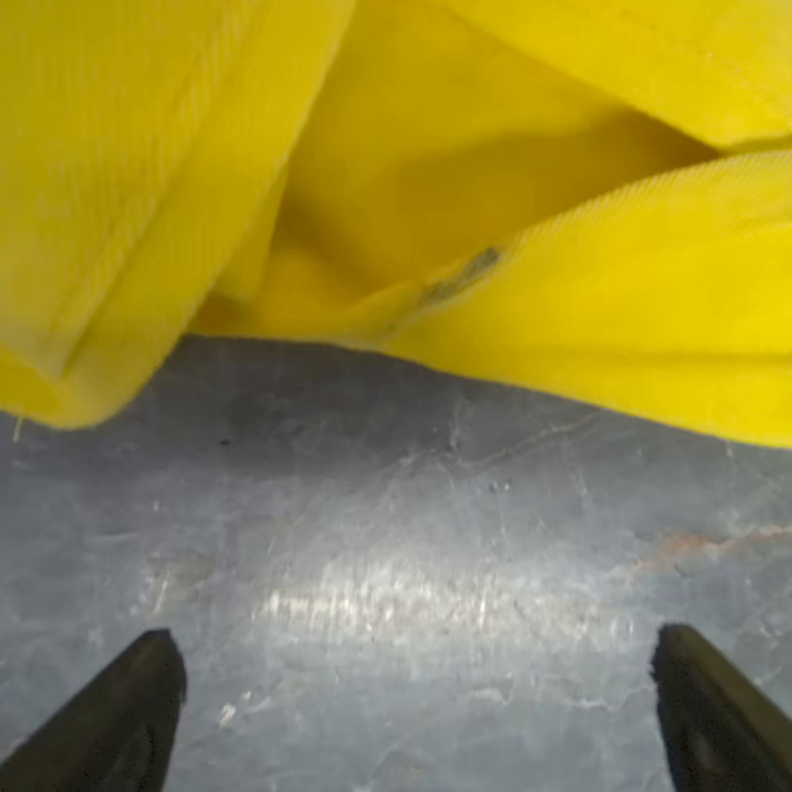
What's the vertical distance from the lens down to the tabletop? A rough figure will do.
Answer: 14 cm
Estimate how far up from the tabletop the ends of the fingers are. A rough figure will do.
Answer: 5 cm
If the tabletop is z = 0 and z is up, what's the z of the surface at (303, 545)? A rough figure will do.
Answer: 0 cm
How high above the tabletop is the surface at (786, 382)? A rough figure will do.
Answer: 3 cm
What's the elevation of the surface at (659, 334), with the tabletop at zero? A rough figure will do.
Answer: 2 cm
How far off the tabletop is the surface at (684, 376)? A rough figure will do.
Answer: 2 cm
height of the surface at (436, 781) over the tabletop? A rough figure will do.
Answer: 0 cm
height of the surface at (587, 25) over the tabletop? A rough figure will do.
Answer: 2 cm
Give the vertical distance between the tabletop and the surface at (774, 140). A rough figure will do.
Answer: 3 cm
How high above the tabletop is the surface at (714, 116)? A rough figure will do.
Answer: 2 cm
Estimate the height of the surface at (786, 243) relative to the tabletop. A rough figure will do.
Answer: 3 cm
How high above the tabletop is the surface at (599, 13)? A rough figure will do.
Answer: 2 cm
